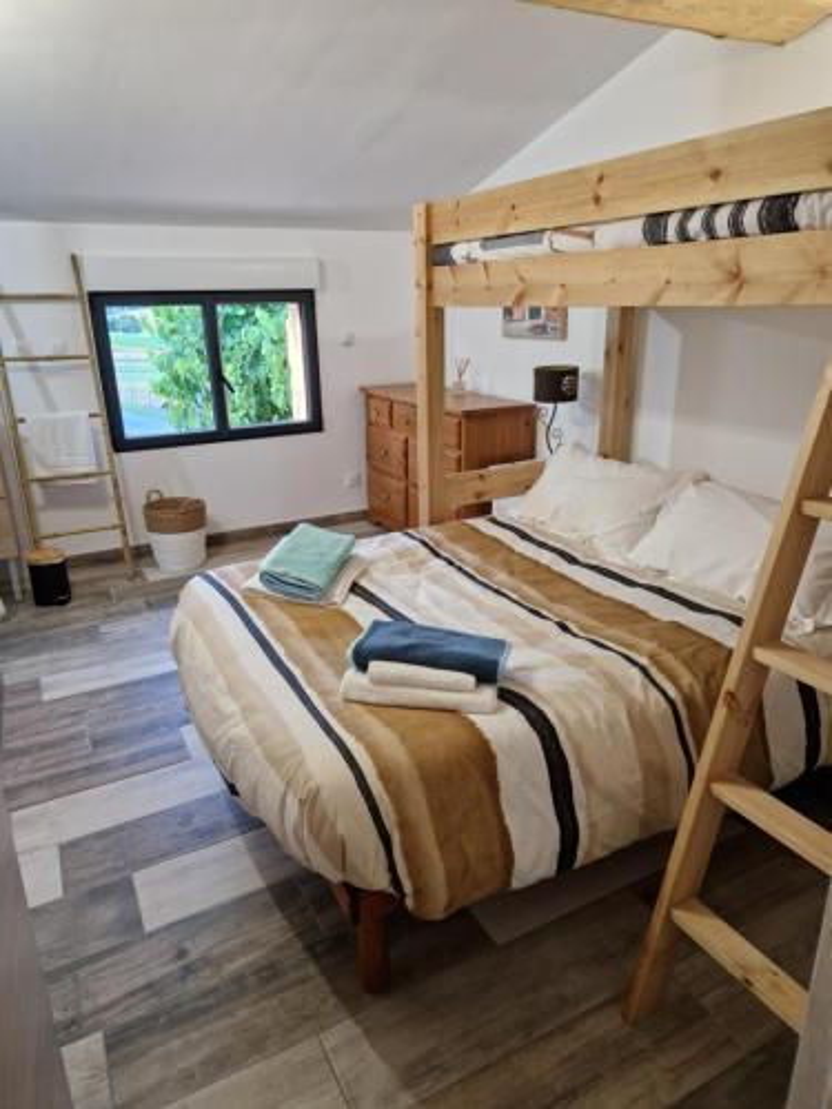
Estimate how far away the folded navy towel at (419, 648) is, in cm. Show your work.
Edge pixels: (353, 644), (506, 659)
Actual span ~ 38.5 cm
Span in the image = sqrt((506 - 353)**2 + (659 - 644)**2) = 154 px
Focal length ~ 700 px
Distance from the camera = focal length * actual span / span in the image = 700 * 38.5 / 154 = 175.0 cm
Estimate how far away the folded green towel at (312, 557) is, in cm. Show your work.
Edge pixels: (263, 558), (340, 577)
Actual span ~ 27.0 cm
Span in the image = sqrt((340 - 263)**2 + (577 - 558)**2) = 79 px
Distance from the camera = focal length * actual span / span in the image = 700 * 27.0 / 79 = 239.2 cm
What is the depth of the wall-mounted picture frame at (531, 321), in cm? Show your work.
Edge pixels: (501, 322), (568, 325)
Actual span ~ 37.9 cm
Span in the image = sqrt((568 - 501)**2 + (325 - 322)**2) = 67 px
Distance from the camera = focal length * actual span / span in the image = 700 * 37.9 / 67 = 396.0 cm
